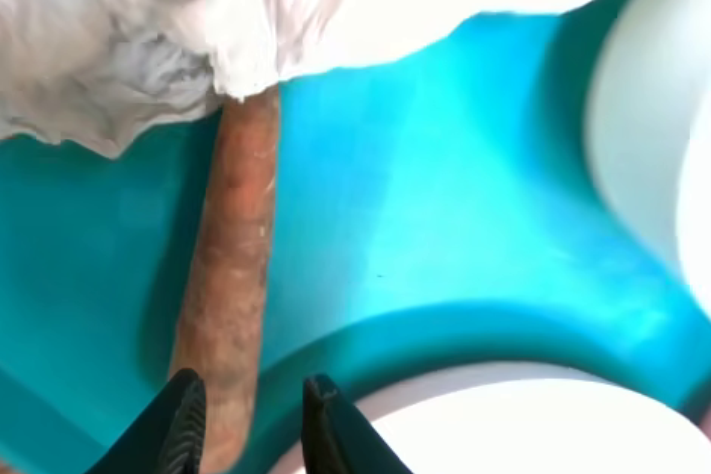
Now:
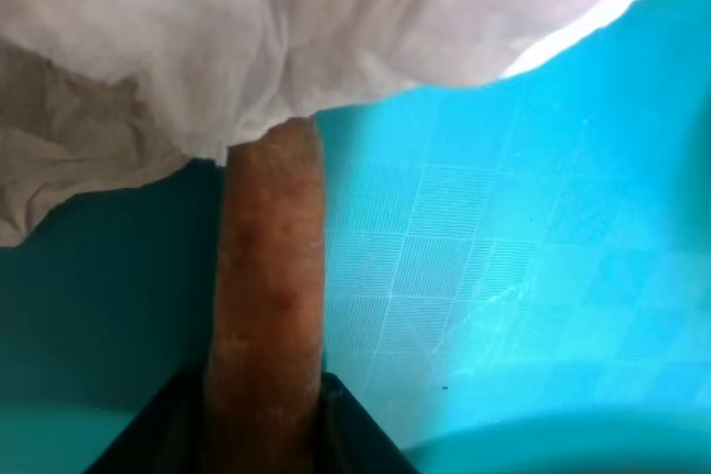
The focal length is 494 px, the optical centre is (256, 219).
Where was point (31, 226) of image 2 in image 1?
[125, 144]
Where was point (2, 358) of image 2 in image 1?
[92, 238]
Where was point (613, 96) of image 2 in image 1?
[477, 82]
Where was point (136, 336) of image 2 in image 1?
[179, 227]
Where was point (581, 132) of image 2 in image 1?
[459, 104]
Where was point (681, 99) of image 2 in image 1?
[519, 86]
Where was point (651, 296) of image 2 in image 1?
[514, 217]
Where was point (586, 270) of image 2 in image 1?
[470, 196]
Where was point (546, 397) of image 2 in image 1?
[450, 288]
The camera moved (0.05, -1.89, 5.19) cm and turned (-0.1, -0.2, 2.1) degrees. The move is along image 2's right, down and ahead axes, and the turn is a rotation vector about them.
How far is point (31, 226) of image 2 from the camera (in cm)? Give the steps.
Same point in image 1: (125, 144)
Lens distortion: small
Without the rotation = (125, 144) rotated by (0.1, 0.2, -2.1) degrees = (124, 148)
Shift in x = 124 - 31 = 93 px
Pixels from centre = 124 - 256 = -132 px
Depth = (focal length * move right - pixels from centre * move ahead) / shift = (494 * 0.05 - (-132) * 5.19) / 93 = (24.7 - (-685.08)) / 93 = 709.78 / 93 = 7.6 cm
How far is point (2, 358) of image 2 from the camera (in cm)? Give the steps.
Same point in image 1: (92, 238)
Lens distortion: small
Without the rotation = (92, 238) rotated by (0.1, 0.2, -2.1) degrees = (95, 243)
Shift in y = 243 - 358 = -115 px
Pixels from centre = 243 - 219 = 24 px
Depth = (focal length * move down - pixels from centre * move ahead) / shift = (494 * (-1.89) - 24 * 5.19) / (-115) = (-933.66 - 124.56) / (-115) = -1058.22 / (-115) = 9.2 cm
